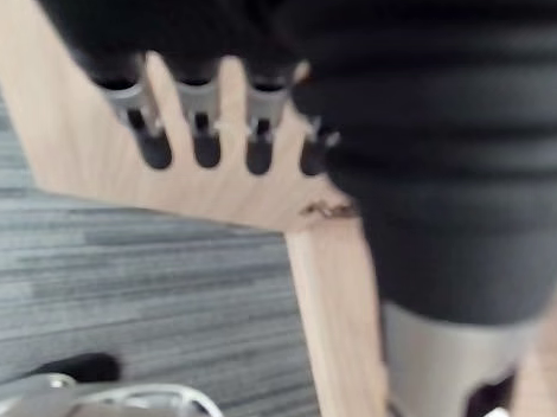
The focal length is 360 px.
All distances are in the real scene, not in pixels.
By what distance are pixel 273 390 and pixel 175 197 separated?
0.365 meters

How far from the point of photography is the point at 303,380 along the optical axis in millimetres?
621

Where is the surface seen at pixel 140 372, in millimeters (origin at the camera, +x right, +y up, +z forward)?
(-210, -249, 516)

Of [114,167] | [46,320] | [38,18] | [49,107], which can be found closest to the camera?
[38,18]

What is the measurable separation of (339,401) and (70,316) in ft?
1.464

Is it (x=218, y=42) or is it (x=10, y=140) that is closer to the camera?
(x=218, y=42)

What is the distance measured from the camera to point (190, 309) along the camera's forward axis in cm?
58.1

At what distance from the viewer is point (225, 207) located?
1.808 feet

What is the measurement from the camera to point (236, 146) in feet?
1.264

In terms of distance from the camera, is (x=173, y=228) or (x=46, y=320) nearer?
(x=46, y=320)

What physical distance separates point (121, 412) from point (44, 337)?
1.521 ft

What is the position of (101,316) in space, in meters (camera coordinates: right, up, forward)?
(-0.270, -0.165, 0.522)

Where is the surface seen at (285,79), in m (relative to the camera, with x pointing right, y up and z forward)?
(0.001, 0.033, 0.097)

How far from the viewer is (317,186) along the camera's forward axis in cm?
48.1

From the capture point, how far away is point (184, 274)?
59.8 cm

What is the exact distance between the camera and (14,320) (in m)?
0.475

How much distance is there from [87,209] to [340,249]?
1.468 ft

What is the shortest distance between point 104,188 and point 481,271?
1.686 feet

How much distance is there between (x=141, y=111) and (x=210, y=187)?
354 mm

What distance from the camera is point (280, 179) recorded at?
1.514 feet

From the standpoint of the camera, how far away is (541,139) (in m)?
0.039

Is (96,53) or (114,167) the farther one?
(114,167)

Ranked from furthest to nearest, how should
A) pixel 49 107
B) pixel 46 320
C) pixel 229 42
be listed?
pixel 46 320, pixel 49 107, pixel 229 42
